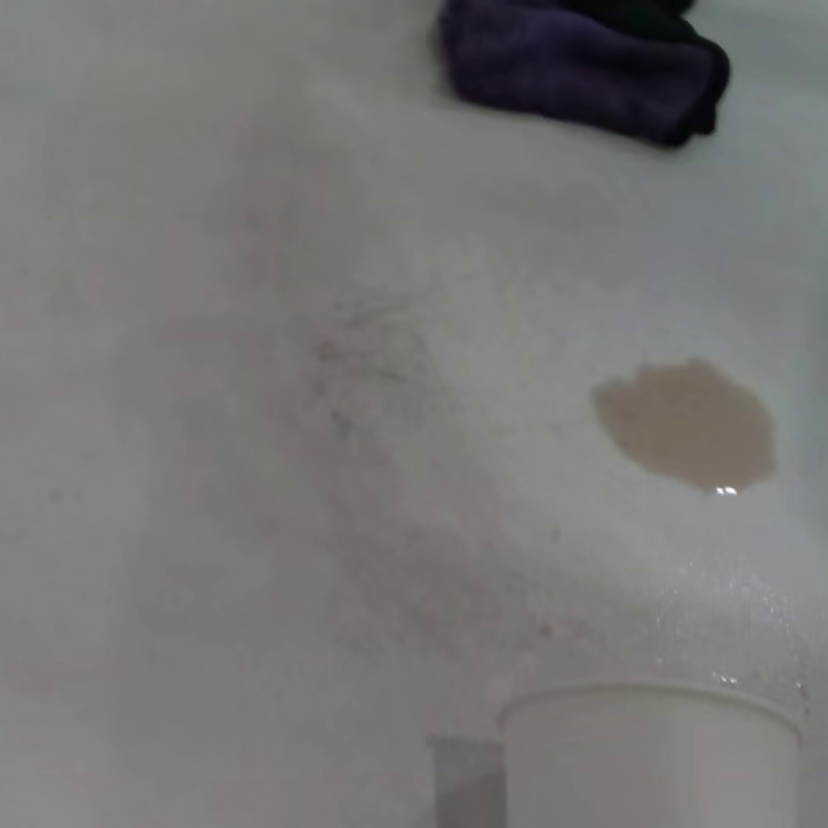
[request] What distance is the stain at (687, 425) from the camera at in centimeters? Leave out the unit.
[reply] 38
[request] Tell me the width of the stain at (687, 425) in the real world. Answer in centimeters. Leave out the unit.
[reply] 6
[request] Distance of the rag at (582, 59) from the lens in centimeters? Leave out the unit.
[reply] 47
